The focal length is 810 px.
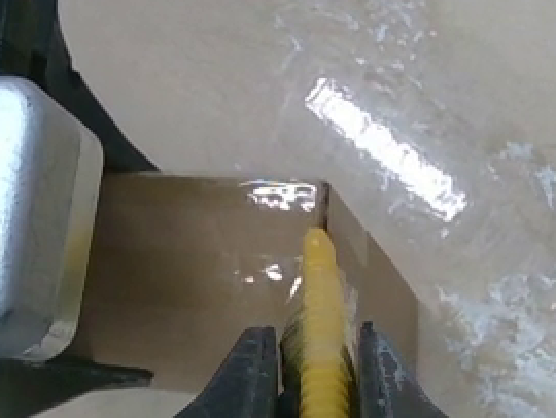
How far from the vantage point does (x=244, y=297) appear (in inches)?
9.44

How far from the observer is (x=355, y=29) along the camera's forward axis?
446mm

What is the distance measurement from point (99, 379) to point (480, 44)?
0.903 feet

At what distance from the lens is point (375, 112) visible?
43.3 cm

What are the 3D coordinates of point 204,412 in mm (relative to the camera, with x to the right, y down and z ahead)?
(-9, 26, 102)

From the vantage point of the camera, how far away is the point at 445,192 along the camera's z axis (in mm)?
413

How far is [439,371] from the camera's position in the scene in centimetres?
39.7

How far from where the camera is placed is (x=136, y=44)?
48.8 centimetres

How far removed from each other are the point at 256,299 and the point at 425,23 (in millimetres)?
247

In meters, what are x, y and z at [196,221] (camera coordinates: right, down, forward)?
(-0.024, 0.004, 0.247)

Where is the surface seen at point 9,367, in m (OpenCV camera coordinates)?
(-0.065, 0.039, 0.200)

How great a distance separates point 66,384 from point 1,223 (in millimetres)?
124

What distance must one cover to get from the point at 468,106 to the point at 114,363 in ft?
0.81

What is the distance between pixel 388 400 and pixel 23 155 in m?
0.07

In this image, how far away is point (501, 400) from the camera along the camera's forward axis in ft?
1.26

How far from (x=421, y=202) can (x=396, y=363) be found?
0.30 m

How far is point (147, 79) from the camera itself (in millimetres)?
481

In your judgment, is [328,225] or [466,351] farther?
[466,351]

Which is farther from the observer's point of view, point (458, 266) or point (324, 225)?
point (458, 266)

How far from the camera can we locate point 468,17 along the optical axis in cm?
42.7
